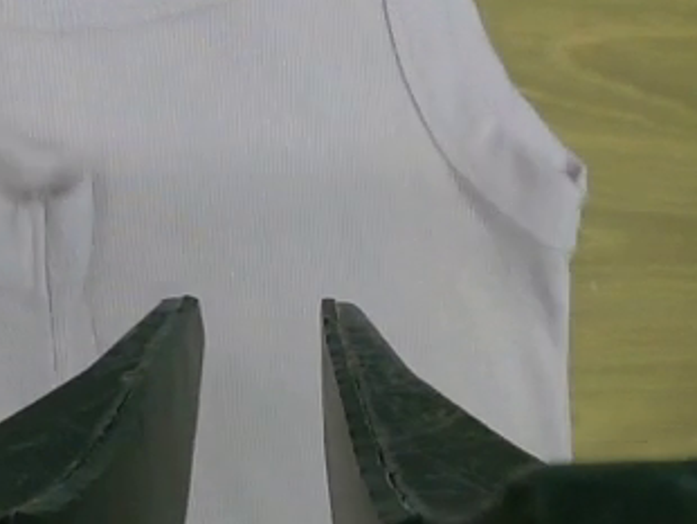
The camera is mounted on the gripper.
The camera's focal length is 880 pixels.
The estimated depth of the point at (243, 351) from the camera is 11 in.
The point at (282, 250) appears at a camera distance of 11 in.
Along the camera's viewing axis, the point at (185, 262) is 11 in out.
